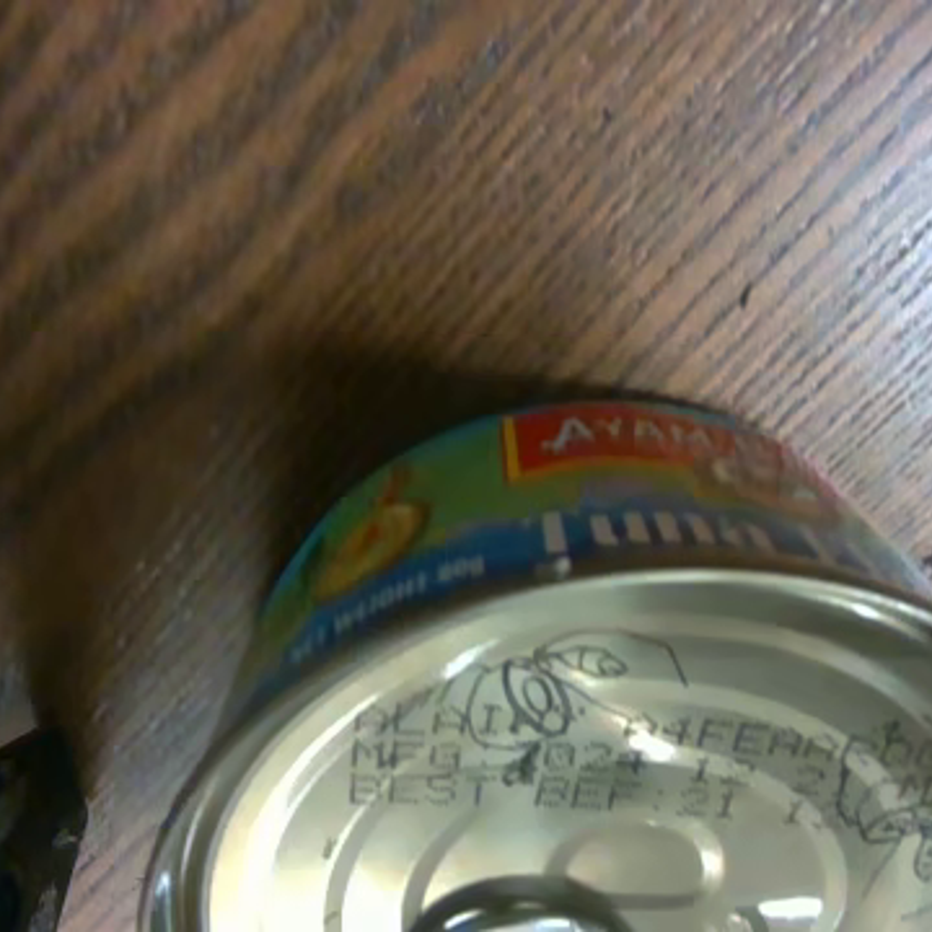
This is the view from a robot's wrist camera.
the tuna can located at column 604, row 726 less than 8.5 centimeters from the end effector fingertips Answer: Yes
